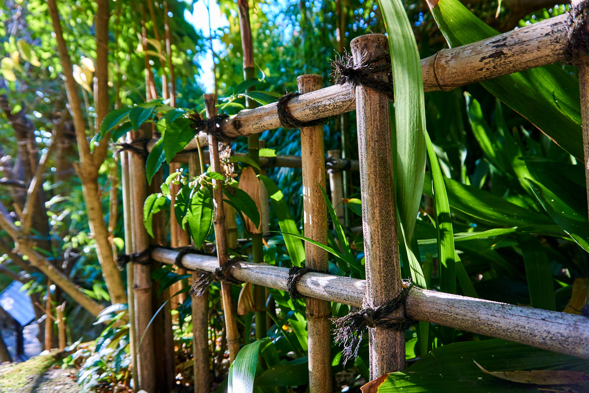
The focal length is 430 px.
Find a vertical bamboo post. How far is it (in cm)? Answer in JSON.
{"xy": [379, 208], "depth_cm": 57.9}
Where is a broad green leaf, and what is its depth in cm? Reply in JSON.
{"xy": [443, 233], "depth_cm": 67.0}
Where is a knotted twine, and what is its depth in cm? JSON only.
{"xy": [370, 319], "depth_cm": 58.8}
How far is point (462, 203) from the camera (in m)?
0.84
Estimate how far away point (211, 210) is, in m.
0.82
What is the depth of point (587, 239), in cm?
66.1
